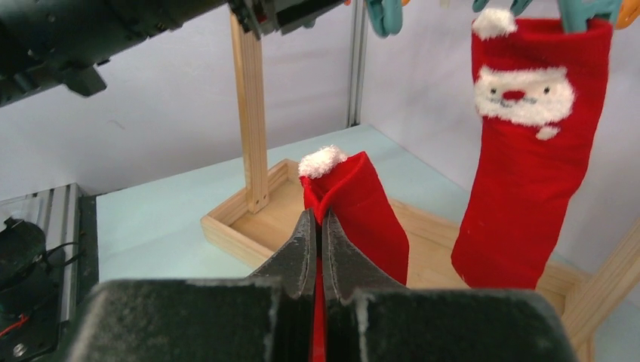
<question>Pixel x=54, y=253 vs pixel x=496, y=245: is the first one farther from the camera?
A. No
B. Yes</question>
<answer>B</answer>
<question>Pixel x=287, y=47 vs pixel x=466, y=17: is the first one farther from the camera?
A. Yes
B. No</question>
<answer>A</answer>
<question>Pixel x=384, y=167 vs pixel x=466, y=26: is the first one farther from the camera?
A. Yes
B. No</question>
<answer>A</answer>
